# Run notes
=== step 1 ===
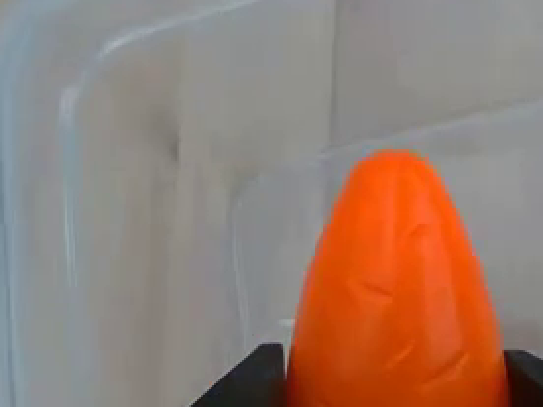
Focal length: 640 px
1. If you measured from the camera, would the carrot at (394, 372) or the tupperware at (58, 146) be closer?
The carrot
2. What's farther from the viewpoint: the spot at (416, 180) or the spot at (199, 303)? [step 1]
The spot at (199, 303)
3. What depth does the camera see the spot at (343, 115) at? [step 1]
0.178 m
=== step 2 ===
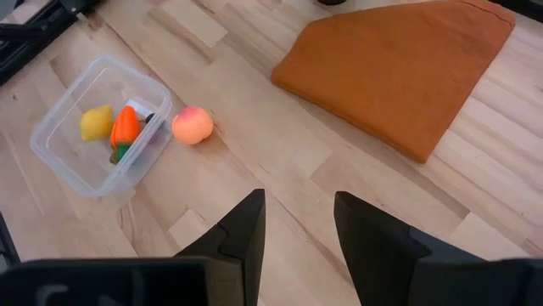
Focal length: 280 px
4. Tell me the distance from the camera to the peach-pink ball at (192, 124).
0.360 m
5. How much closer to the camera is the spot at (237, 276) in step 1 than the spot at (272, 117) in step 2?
0.210 m
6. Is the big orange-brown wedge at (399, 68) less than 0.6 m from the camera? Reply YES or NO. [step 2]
YES
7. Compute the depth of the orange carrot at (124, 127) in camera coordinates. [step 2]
0.385 m
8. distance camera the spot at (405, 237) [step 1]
0.098 m
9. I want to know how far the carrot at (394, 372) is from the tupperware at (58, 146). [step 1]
0.150 m
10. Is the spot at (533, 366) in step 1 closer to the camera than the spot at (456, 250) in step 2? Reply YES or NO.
NO
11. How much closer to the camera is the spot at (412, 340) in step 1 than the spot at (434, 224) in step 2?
0.213 m
